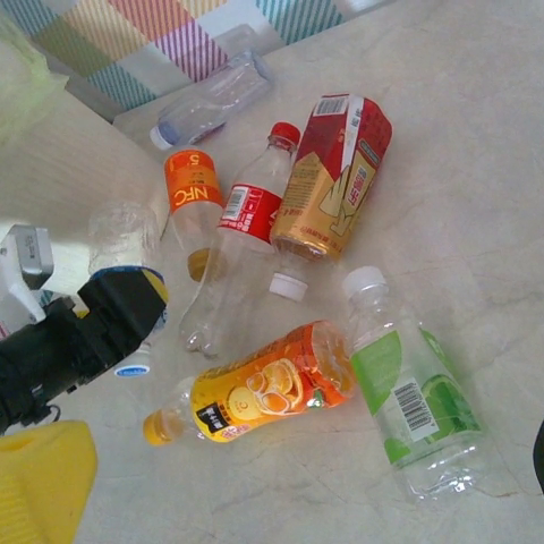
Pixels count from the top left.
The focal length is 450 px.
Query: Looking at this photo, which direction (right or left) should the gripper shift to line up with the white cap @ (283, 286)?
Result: Left
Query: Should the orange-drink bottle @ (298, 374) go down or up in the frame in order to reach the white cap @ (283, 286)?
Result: Up
